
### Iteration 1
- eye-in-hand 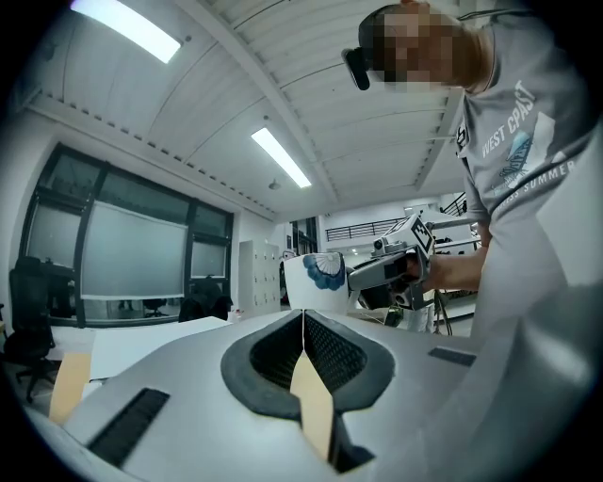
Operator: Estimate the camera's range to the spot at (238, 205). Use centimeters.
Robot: 297 cm
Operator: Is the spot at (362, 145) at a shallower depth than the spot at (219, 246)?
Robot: Yep
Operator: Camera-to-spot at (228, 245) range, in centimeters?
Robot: 297 cm

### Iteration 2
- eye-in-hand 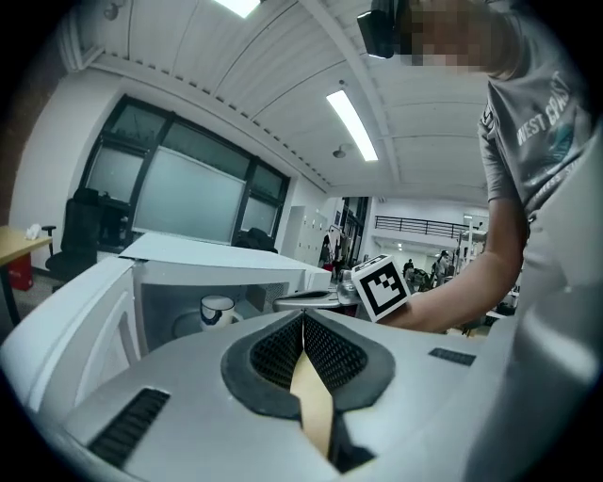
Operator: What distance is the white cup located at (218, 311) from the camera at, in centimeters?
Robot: 26 cm
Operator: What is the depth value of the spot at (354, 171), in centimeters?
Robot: 294 cm
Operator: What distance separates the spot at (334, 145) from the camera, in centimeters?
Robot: 226 cm
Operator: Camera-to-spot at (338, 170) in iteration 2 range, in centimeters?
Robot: 307 cm
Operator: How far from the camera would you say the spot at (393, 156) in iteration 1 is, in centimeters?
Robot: 196 cm
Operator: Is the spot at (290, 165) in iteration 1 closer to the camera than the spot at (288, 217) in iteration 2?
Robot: Yep
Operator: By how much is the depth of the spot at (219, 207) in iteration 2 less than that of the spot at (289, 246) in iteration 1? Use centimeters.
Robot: 256 cm
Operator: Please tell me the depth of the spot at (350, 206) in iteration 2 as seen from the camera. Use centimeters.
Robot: 468 cm
